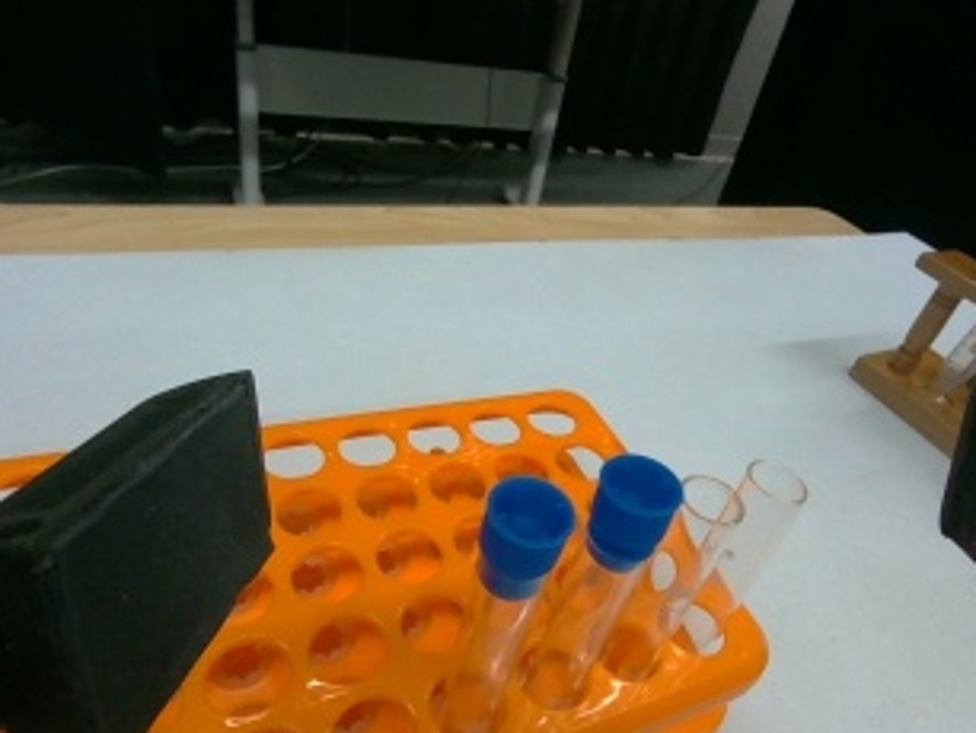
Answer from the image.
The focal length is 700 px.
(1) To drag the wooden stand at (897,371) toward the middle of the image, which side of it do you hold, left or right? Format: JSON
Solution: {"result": "left"}
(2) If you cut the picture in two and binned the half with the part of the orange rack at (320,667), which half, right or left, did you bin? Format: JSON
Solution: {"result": "left"}
